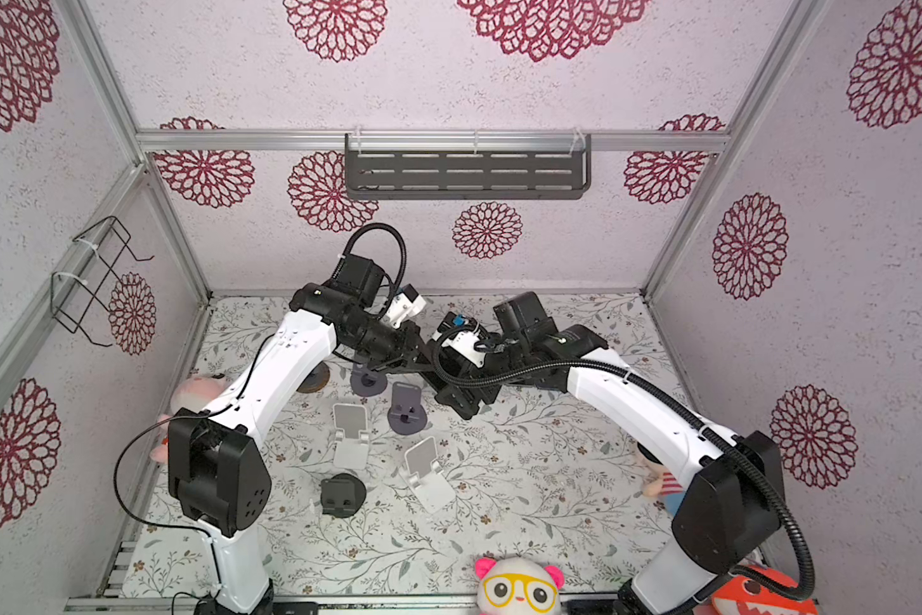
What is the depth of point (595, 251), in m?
1.197
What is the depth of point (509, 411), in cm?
101.6
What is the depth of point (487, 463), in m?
0.940
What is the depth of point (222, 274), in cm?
124.0
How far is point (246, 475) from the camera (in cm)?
47.9
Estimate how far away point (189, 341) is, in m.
1.202
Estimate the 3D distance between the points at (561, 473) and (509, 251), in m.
0.562
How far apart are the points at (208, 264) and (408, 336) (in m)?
0.743
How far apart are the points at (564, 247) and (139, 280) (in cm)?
99.1
